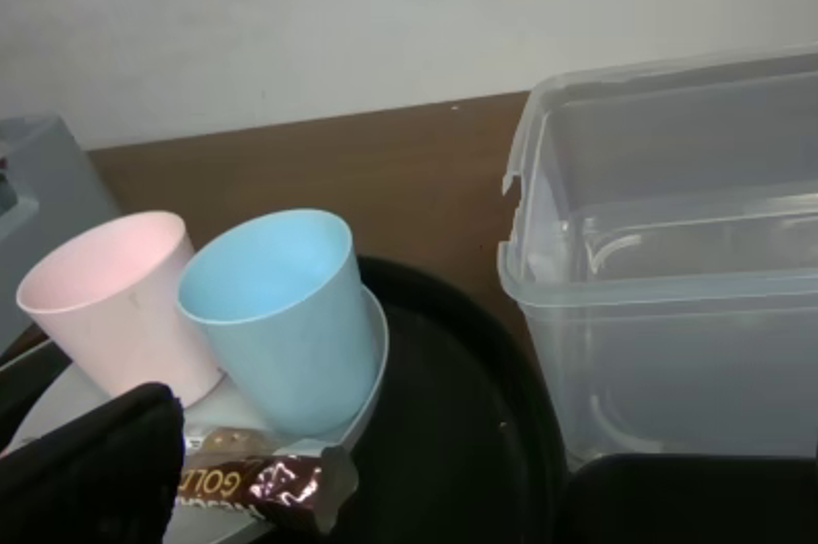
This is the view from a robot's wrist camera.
Longest side of the cup at column 308, row 318 — how long, in centimetres?
It's about 9.8cm long.
Please tell me the depth of the cup at column 308, row 318 as seen from the camera. (Unit: centimetres)
Somewhere near 25.5cm.
Check whether the width of the cup at column 308, row 318 is under 15cm. (yes/no)
yes
